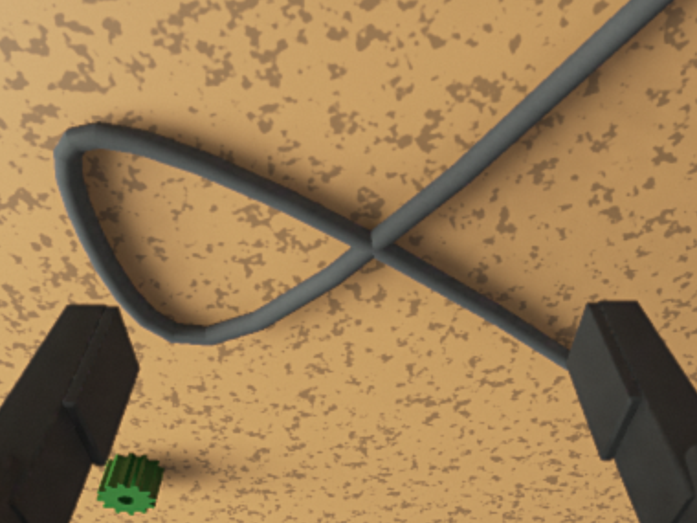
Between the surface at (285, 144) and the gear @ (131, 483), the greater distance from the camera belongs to the gear @ (131, 483).
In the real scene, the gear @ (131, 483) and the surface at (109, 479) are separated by 7 mm, point to point.
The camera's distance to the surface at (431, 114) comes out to 129 mm.
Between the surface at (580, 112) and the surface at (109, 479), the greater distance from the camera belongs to the surface at (109, 479).
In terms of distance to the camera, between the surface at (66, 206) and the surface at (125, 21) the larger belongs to the surface at (66, 206).
